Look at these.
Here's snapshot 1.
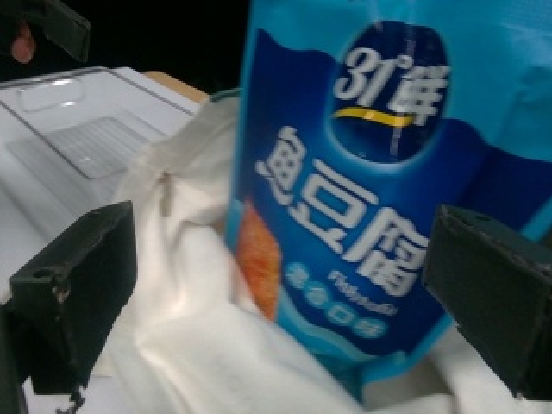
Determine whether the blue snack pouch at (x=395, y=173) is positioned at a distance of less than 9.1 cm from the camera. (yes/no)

no

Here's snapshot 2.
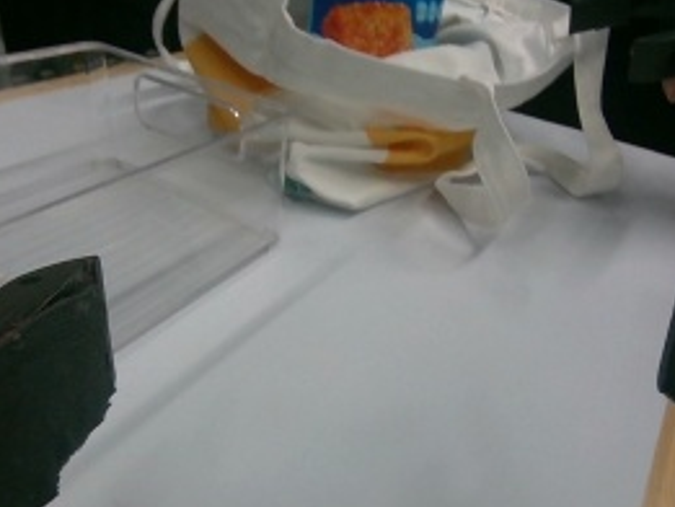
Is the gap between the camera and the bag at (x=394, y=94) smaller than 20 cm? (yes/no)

no

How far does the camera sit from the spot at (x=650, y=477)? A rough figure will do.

22 cm

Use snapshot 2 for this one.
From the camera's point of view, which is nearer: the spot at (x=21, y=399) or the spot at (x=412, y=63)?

the spot at (x=21, y=399)

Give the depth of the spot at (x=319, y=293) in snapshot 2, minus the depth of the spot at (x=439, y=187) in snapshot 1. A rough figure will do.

13 cm

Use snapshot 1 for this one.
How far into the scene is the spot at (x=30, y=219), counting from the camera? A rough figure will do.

36 cm

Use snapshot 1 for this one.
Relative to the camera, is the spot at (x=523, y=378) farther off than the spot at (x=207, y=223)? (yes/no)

no

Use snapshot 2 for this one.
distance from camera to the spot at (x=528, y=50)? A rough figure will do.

45 cm

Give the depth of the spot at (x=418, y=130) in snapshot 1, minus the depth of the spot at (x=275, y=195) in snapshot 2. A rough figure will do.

-14 cm

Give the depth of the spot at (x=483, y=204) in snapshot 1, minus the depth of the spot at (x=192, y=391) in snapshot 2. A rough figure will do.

-8 cm

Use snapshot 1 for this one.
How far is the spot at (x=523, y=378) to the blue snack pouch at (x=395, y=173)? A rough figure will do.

11 cm

